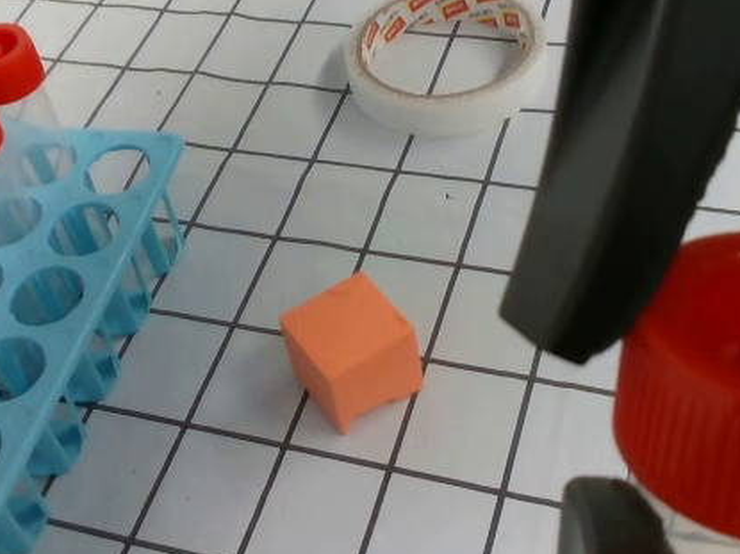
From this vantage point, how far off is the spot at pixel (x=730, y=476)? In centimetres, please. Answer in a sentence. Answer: Measured from the camera, the spot at pixel (x=730, y=476) is 10.5 centimetres away.
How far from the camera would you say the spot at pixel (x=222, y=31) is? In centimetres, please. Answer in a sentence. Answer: Relative to the camera, the spot at pixel (x=222, y=31) sits at a depth of 56.3 centimetres.
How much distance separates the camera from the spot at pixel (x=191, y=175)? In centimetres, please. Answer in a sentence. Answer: Measured from the camera, the spot at pixel (x=191, y=175) is 49.2 centimetres away.
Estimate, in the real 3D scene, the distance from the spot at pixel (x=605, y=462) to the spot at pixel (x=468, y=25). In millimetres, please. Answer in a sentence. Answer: The real-world distance between the spot at pixel (x=605, y=462) and the spot at pixel (x=468, y=25) is approximately 254 millimetres.
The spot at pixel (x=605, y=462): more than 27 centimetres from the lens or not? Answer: yes
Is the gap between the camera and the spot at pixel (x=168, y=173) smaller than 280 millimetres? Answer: no
